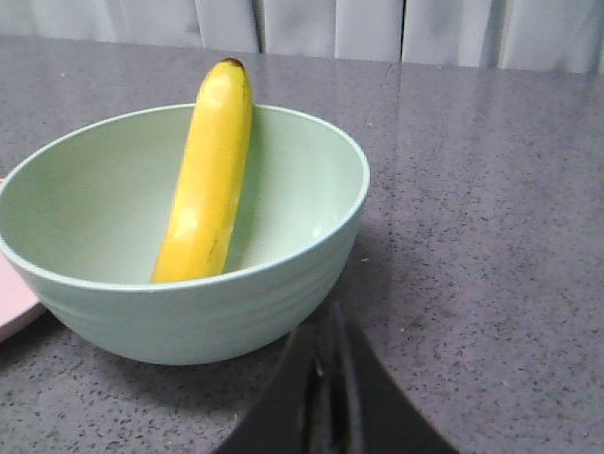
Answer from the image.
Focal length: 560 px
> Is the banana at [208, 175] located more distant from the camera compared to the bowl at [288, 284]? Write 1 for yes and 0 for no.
1
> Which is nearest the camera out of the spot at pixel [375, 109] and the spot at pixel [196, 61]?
The spot at pixel [375, 109].
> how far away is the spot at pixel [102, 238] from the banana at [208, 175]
Roughly 8.9 cm.
